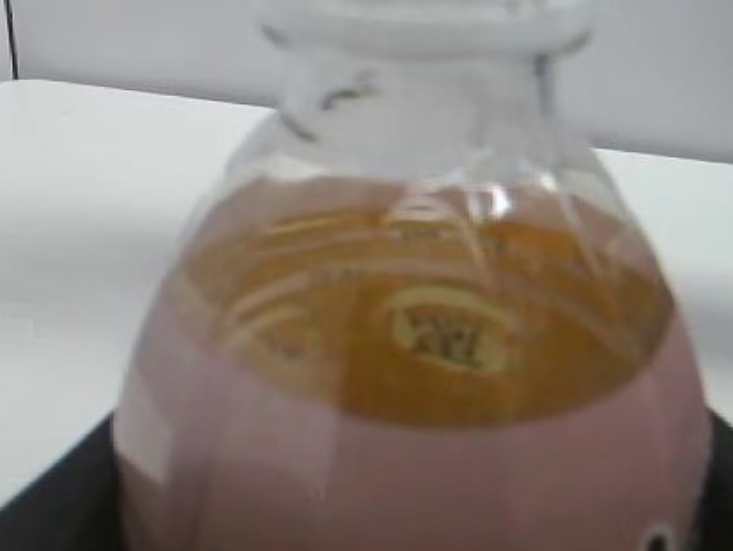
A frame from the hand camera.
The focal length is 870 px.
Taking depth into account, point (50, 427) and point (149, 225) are 6.7 in apart.
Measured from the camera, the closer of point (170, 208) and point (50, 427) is point (50, 427).
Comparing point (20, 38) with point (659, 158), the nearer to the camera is point (659, 158).
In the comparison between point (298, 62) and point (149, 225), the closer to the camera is point (149, 225).
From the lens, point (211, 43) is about 26.2 in away.
